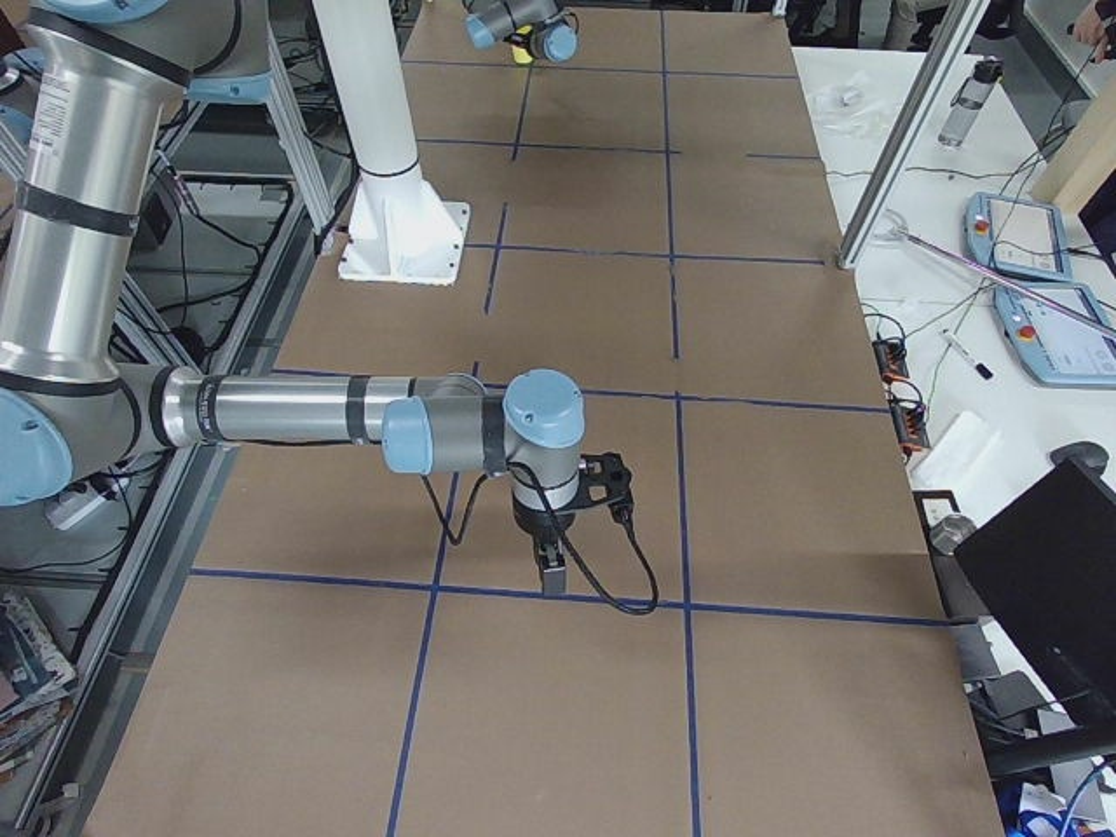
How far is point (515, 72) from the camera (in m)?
1.943
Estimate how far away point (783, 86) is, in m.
1.893
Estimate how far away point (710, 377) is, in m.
1.265
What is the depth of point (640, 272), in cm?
143.9
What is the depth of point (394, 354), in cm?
129.7
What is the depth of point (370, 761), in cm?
88.7
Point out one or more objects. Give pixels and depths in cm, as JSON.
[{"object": "clear water bottle", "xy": [973, 91], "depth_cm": 180.8}, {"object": "black monitor", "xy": [1043, 564], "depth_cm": 82.6}, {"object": "long metal grabber stick", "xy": [895, 225], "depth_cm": 168.9}, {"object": "stack of magazines", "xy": [39, 679], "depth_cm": 152.7}, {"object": "aluminium frame post", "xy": [949, 56], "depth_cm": 104.5}]
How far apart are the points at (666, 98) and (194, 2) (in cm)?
155.5
